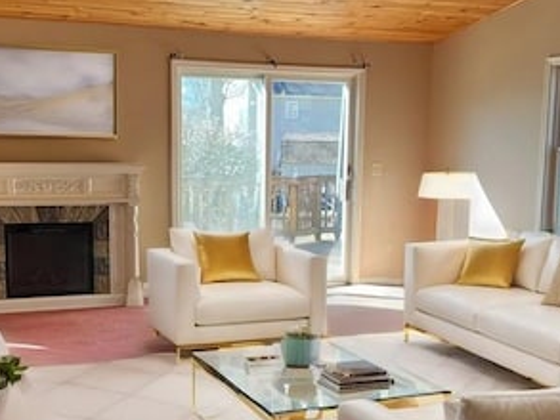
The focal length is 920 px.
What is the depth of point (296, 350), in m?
4.223
